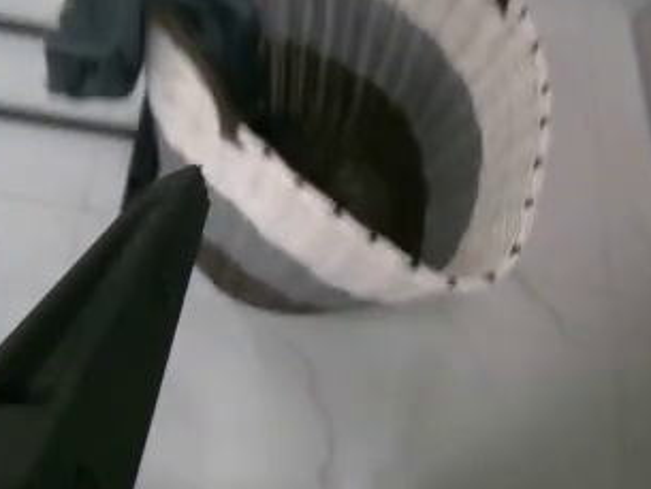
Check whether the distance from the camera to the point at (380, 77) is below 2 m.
Yes
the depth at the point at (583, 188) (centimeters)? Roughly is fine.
Depth: 113 cm.
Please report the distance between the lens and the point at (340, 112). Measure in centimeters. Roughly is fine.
I'd estimate 99 cm.
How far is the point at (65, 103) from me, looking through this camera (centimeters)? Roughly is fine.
I'd estimate 101 cm.
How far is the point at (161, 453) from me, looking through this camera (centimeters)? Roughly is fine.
That's 89 cm.
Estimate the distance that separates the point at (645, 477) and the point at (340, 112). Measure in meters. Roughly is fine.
0.70 m or so.
